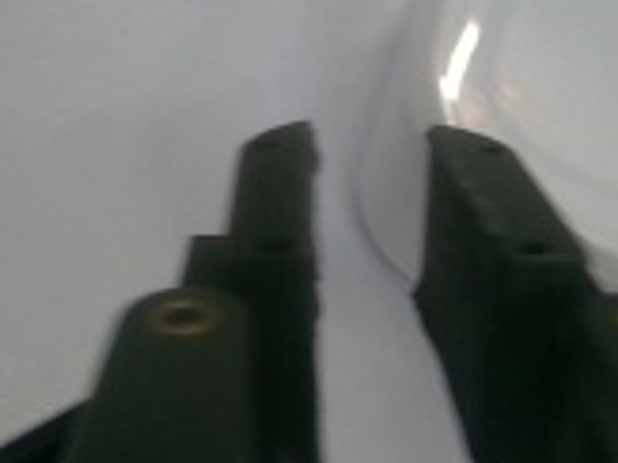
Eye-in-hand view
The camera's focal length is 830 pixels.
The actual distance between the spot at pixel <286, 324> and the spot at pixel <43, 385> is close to 4.4 inches.
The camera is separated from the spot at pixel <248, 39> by 8.8 inches.
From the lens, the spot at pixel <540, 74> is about 6.2 inches away.
